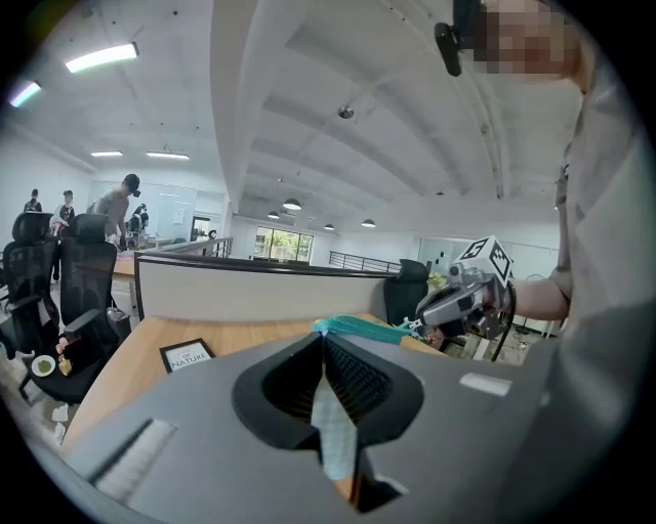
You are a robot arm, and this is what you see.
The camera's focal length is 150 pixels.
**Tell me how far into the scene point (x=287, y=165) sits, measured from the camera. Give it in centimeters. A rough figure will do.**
432 cm

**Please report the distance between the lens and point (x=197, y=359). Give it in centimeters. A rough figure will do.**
33 cm

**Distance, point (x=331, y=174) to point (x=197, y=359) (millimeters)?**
5138 mm

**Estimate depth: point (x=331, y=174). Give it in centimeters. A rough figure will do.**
448 cm

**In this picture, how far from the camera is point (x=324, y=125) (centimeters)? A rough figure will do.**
267 cm

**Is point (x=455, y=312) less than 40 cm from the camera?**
yes

